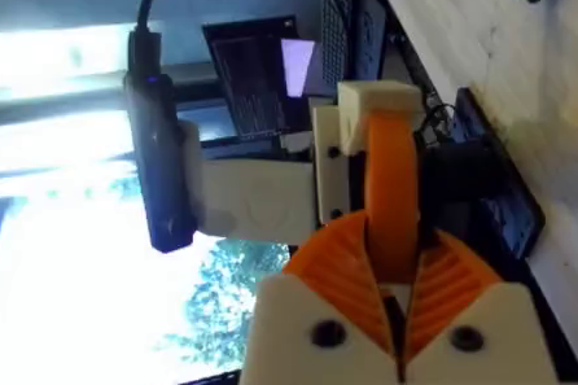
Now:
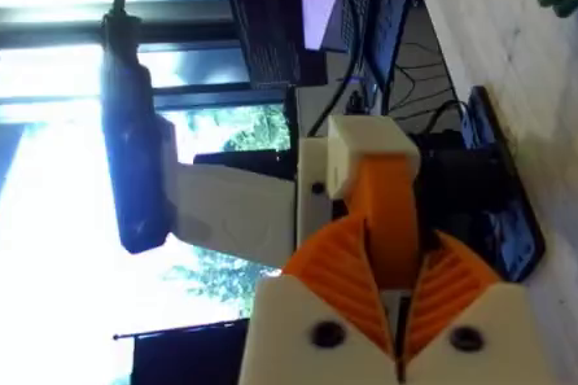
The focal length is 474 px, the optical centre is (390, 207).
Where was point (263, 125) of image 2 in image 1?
hidden
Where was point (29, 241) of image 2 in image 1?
[20, 315]
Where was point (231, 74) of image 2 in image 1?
[219, 130]
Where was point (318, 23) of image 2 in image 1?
[298, 72]
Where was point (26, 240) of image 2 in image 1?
[17, 314]
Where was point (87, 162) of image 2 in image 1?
[77, 230]
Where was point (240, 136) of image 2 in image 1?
hidden
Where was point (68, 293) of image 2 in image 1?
[62, 364]
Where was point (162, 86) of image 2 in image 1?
hidden
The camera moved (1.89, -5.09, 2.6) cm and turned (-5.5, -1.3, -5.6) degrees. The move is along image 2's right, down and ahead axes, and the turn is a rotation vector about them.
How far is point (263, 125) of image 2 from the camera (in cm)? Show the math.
Same point in image 1: hidden, so can't triangulate
Depth ≈ 318.0 cm
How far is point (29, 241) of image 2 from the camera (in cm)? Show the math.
Same point in image 1: (20, 315)
Lens distortion: small
With the camera's turn undone = (20, 315) rotated by (5.5, 1.3, 5.6) degrees = (35, 232)
Parallax in y = 232 − 241 = -9 px, too small to triangulate
Depth ≈ 256.6 cm
